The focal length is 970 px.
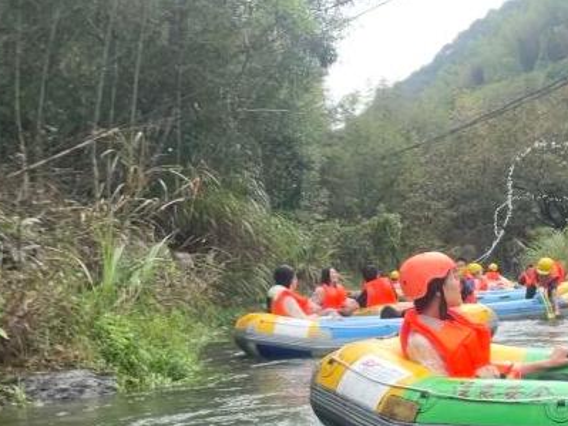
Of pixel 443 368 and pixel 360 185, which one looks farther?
pixel 360 185

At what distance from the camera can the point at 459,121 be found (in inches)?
1526

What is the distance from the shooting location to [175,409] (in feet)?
24.1

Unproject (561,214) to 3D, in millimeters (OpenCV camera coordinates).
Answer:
(9007, 41, 30984)

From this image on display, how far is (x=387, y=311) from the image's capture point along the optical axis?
10959 mm

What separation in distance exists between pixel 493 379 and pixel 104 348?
4.05 meters

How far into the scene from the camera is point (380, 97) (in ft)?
132

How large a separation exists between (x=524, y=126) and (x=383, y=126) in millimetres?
6191

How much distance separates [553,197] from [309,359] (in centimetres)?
2219

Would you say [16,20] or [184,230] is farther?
[184,230]

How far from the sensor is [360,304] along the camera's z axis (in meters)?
12.5

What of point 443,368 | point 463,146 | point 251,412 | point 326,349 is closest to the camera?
point 443,368

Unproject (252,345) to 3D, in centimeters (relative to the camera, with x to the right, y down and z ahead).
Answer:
(-34, 143, 1047)

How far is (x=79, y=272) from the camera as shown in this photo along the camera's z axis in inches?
357

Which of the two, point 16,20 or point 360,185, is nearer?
point 16,20

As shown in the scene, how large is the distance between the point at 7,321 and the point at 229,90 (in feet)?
24.1

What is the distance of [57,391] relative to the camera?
7.66 meters

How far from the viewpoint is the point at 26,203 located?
9.96 metres

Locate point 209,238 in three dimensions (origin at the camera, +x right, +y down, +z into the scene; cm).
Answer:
(-108, 38, 1427)

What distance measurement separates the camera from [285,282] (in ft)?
36.6

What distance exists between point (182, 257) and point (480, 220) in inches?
835

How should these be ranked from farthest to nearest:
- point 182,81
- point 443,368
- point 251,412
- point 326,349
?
point 182,81
point 326,349
point 251,412
point 443,368

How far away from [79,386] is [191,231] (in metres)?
6.47
